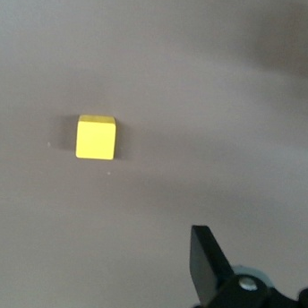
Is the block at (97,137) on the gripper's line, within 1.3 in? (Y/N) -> Y
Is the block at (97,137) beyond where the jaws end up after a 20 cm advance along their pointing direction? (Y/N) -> Y
